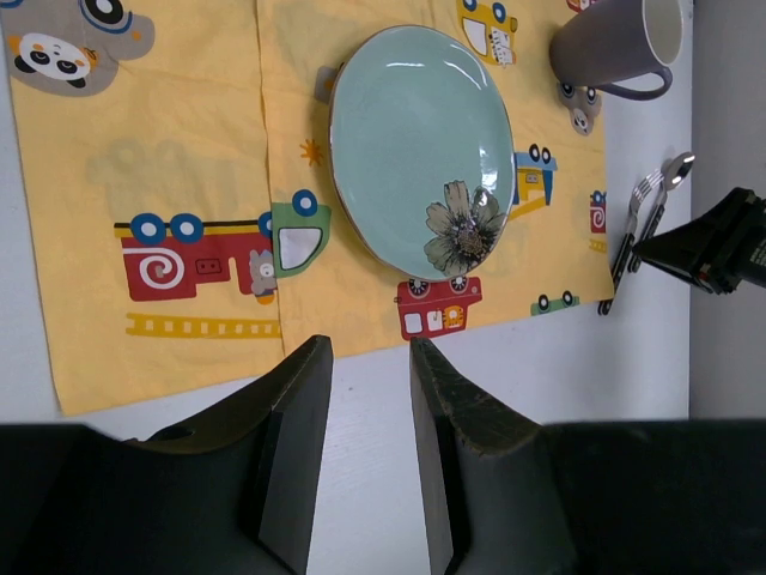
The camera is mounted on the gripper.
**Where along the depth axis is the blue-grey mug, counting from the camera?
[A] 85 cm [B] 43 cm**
B

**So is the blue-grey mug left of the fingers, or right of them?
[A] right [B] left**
A

